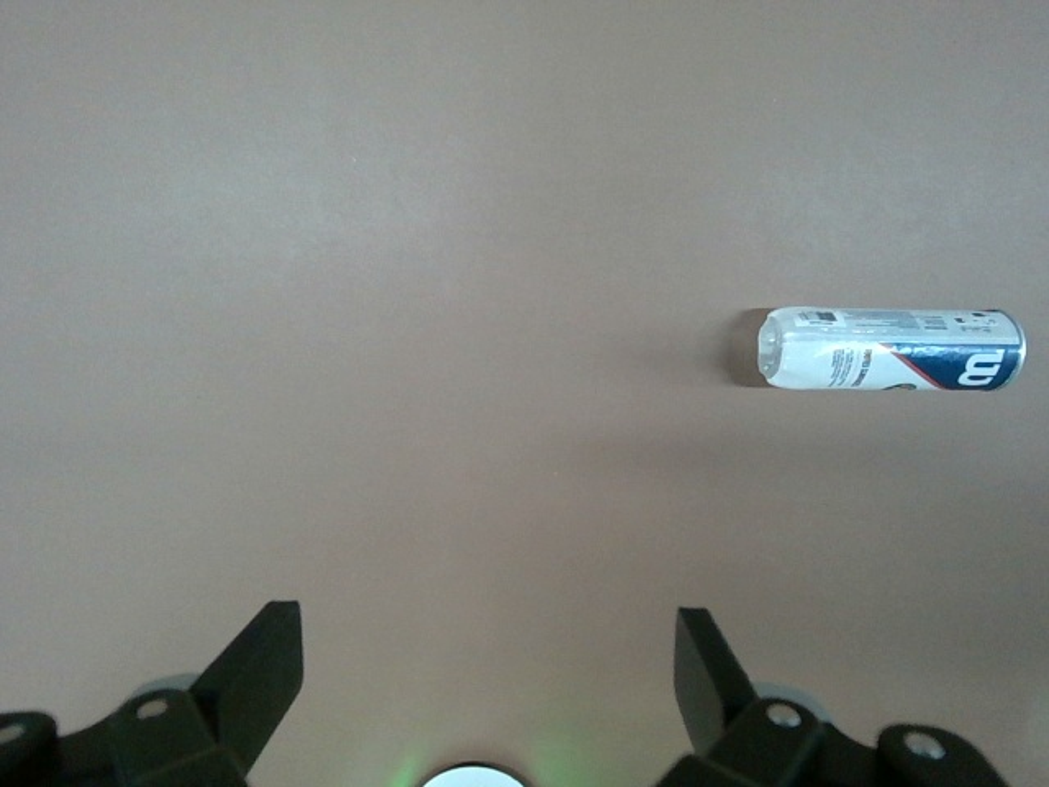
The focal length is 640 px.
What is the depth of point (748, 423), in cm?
63.9
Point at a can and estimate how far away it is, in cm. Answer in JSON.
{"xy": [813, 348], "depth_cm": 54.8}
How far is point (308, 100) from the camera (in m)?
0.57
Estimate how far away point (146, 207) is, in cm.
58.4
